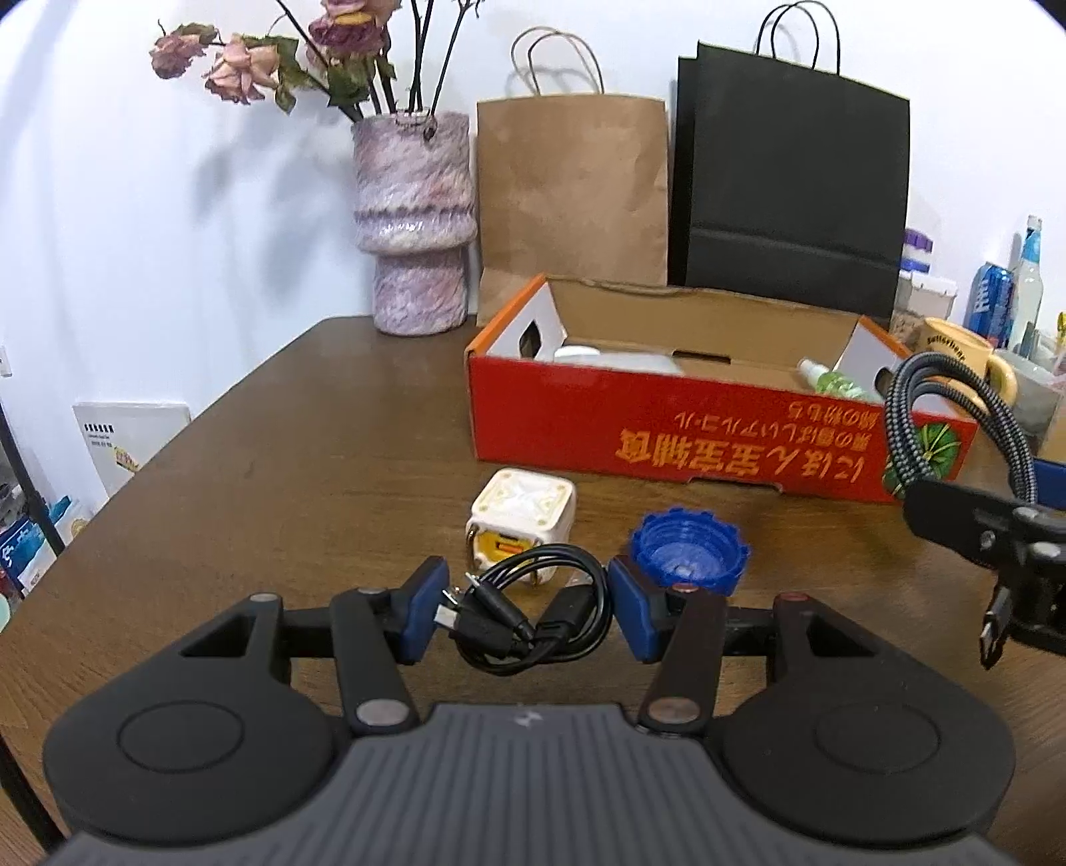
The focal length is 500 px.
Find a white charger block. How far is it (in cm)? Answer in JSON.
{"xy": [524, 509], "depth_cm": 21.9}
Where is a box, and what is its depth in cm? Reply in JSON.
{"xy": [738, 416], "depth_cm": 25.6}
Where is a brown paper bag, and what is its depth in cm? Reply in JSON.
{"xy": [571, 170], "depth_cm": 46.3}
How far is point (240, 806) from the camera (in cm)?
3.6
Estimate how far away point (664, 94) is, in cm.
45.4
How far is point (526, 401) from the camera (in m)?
0.280
